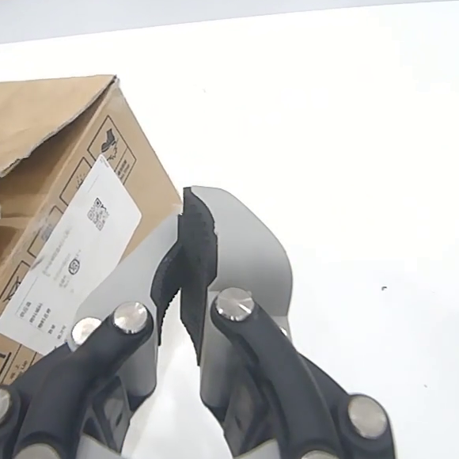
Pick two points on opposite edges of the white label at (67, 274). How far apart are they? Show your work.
Real span ≈ 12.9 cm
Endpoints: (25, 345), (123, 184)
Apparent span = √((123 - 25)² + (345 - 184)²) = 188 px
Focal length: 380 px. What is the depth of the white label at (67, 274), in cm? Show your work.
Distance = focal length × real span / apparent span = 380 × 12.9 / 188 = 26.1 cm
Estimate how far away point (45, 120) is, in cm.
23.9
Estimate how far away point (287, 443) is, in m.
0.061
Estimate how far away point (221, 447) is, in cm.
26.8
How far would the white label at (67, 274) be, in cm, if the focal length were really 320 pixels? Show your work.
Distance = focal length × real span / apparent span = 320 × 12.9 / 188 = 22.0 cm
